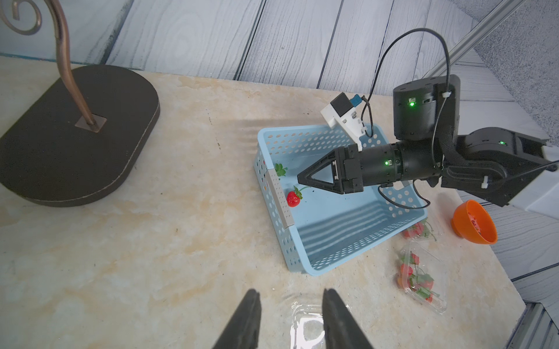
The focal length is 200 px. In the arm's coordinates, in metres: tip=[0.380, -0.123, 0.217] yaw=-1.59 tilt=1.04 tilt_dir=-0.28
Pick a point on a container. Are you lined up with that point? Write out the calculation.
Container: at (422, 270)
Spot straight below the gripper: (222, 296)
Gap right in the picture ≈ 0.397 m
Gap up in the picture ≈ 0.045 m
Picture right, in the arm's axes = (cos(yaw), sin(yaw)) = (cos(-1.59), sin(-1.59)) = (-0.019, -1.000)
Picture up, in the arm's axes = (-sin(yaw), cos(yaw)) = (1.000, -0.019)
Move = gap right · picture right + gap up · picture up = 0.397 · (-0.019, -1.000) + 0.045 · (1.000, -0.019) = (0.037, -0.398) m
Goal = tip + move = (0.380, -0.123) + (0.037, -0.398) = (0.417, -0.521) m
Distance to move = √(0.037² + (-0.398)²) = 0.400 m
Lined up (within 0.02 m)? 0.400 ≥ 0.02, so no
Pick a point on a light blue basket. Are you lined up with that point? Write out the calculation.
Light blue basket: at (342, 224)
Spot straight below the gripper: (222, 296)
Gap right in the picture ≈ 0.208 m
Gap up in the picture ≈ 0.114 m
Picture right, in the arm's axes = (cos(yaw), sin(yaw)) = (cos(-1.59), sin(-1.59)) = (-0.019, -1.000)
Picture up, in the arm's axes = (-sin(yaw), cos(yaw)) = (1.000, -0.019)
Move = gap right · picture right + gap up · picture up = 0.208 · (-0.019, -1.000) + 0.114 · (1.000, -0.019) = (0.110, -0.210) m
Goal = tip + move = (0.380, -0.123) + (0.110, -0.210) = (0.490, -0.333) m
Distance to move = √(0.110² + (-0.210)²) = 0.237 m
Lined up (within 0.02 m)? 0.237 ≥ 0.02, so no
